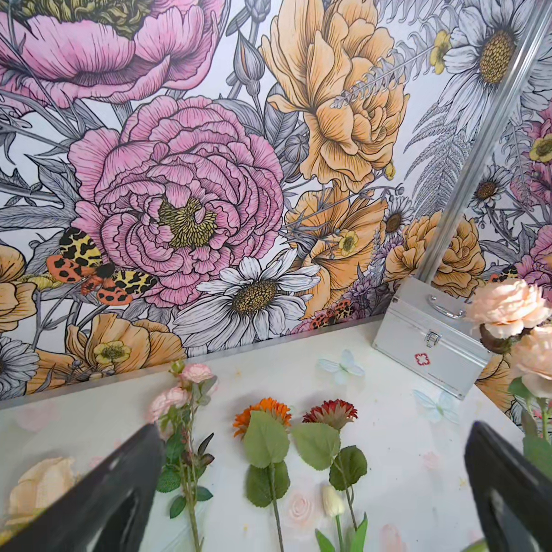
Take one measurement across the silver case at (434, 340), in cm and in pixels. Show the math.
Real size ~ 21.7 cm
Opposite edges: (415, 372), (459, 299)
Apparent size = sqrt((459 - 415)**2 + (372 - 299)**2) = 85 px
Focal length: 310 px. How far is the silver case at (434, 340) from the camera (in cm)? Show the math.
Depth = focal length * real size / apparent size = 310 * 21.7 / 85 = 79.1 cm
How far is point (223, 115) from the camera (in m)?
0.480
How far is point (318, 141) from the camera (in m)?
0.586
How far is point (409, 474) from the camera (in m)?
0.583
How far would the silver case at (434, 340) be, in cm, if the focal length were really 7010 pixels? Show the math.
Depth = focal length * real size / apparent size = 7010 * 21.7 / 85 = 1789.6 cm
